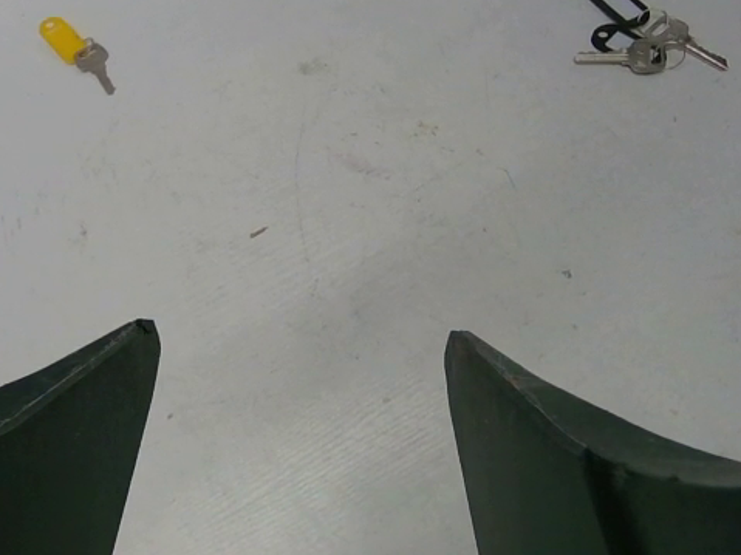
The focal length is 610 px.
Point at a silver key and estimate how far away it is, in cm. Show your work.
Location: (642, 56)
Endpoints: (576, 56), (662, 56)
Size in pixels = 662 - 576 = 86 px
Physical size ≈ 5.1 cm
Distance from the camera = focal length · physical size / size in pixels = 610 · 5.1 / 86 = 36.2 cm
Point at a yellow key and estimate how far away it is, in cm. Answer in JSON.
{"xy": [59, 33], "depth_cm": 47.5}
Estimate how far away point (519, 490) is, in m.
0.094
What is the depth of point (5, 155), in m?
0.455
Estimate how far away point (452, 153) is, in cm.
38.2
